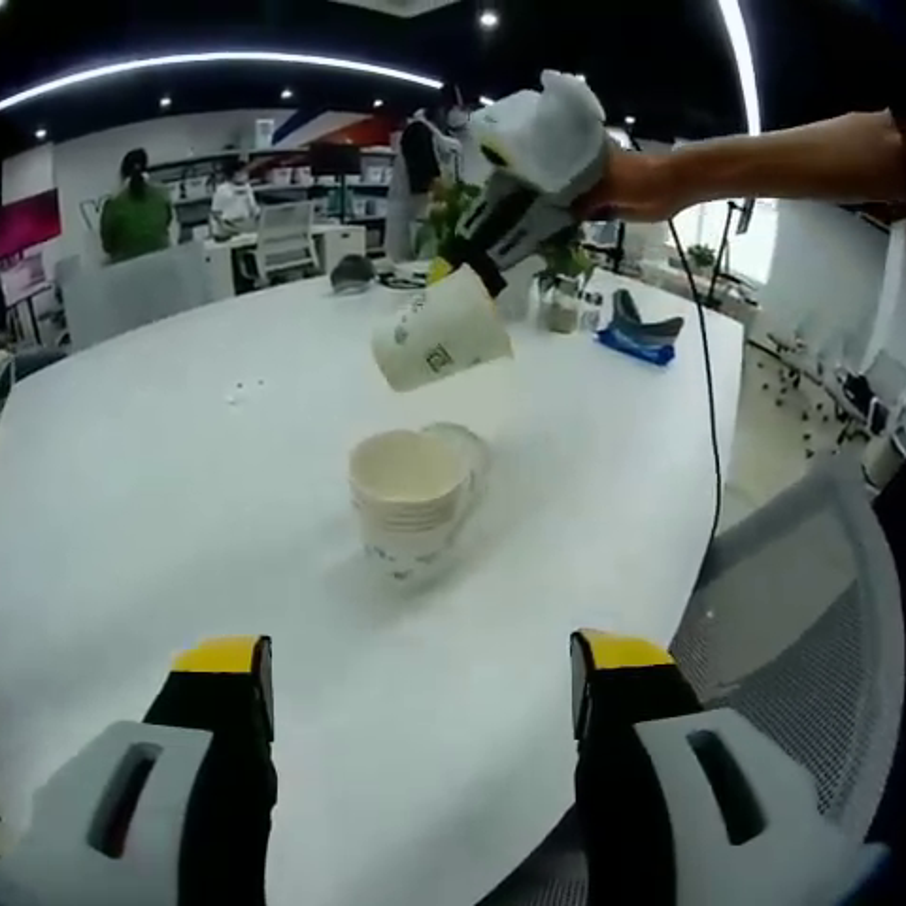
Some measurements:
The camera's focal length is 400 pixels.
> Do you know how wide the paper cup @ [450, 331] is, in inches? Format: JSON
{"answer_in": 2.3}
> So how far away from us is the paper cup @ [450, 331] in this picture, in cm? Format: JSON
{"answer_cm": 25.9}
